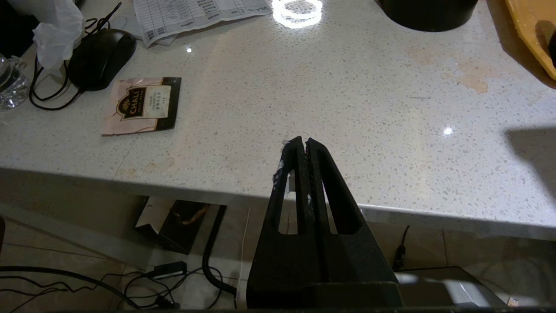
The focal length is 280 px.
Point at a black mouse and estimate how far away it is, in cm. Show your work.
Pixel: (103, 52)
Opposite edges: (76, 86), (120, 30)
Apparent size = √((120 - 76)² + (86 - 30)²) = 71 px
Physical size ≈ 11.1 cm
Depth = focal length · physical size / apparent size = 280 · 11.1 / 71 = 43.8 cm
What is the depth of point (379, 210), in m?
0.28
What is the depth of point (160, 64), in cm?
42.3
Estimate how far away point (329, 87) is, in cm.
37.1
